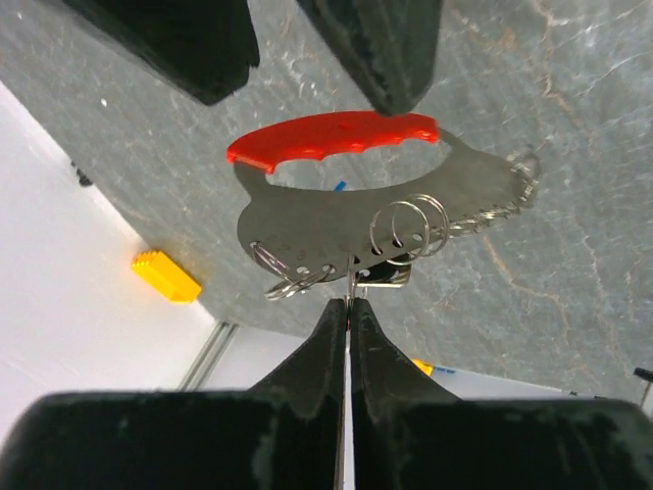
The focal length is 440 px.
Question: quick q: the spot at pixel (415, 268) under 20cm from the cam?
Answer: Nope

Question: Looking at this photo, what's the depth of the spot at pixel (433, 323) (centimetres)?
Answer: 56.1cm

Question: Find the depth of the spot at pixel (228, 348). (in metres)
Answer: 0.905m

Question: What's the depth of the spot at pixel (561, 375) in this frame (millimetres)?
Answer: 533mm

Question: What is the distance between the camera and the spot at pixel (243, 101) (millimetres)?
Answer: 402mm

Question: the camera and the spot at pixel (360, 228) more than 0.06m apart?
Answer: Yep

